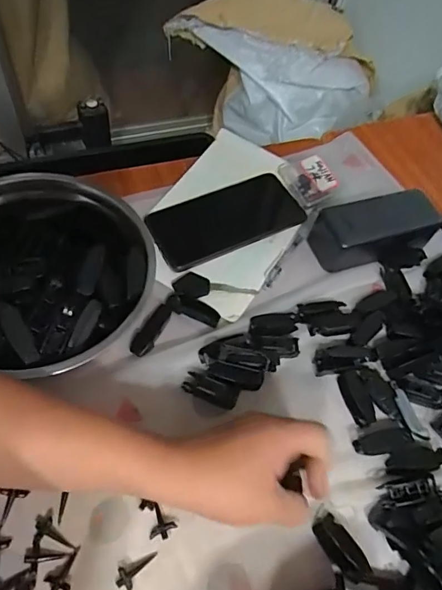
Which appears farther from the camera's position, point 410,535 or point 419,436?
point 419,436

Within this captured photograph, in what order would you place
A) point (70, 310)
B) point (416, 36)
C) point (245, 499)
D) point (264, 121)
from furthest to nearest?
point (416, 36) → point (264, 121) → point (70, 310) → point (245, 499)

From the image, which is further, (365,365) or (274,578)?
(365,365)

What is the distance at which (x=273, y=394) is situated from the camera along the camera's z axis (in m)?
0.403

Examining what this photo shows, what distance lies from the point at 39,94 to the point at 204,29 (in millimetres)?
616

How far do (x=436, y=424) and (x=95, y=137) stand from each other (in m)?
1.020

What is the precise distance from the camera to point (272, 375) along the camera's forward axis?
40.9cm

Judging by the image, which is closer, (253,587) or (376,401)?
(253,587)

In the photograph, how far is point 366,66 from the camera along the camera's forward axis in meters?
1.068

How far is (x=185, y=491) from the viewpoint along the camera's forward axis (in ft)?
0.924

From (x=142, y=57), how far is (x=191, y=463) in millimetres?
1211

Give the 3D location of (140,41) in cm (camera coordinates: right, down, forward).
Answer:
(-20.7, -65.4, 114.5)

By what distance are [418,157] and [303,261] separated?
11.42 inches

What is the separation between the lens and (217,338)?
0.411 m

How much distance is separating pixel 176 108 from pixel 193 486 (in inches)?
52.54

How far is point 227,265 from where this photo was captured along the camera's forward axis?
457 mm

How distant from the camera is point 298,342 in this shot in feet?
1.384

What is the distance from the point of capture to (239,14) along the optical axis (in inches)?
37.11

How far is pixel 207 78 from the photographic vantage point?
4.128 ft

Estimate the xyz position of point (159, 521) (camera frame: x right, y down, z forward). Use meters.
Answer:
(-0.047, 0.173, 0.339)

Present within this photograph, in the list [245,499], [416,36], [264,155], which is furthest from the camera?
[416,36]

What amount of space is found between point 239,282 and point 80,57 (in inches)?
41.22

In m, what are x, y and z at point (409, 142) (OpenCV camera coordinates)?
(0.264, -0.214, 0.627)
